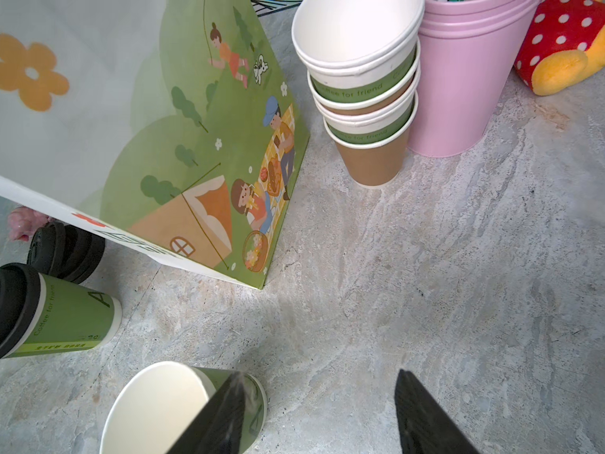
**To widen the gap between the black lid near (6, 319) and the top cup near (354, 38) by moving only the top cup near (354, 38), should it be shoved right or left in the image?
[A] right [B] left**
A

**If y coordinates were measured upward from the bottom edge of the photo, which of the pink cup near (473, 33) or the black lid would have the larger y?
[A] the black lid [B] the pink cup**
B

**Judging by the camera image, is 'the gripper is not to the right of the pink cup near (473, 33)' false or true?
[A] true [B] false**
A

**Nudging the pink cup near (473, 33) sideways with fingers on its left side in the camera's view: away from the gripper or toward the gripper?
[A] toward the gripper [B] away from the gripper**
B

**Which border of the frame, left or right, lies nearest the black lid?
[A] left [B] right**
A

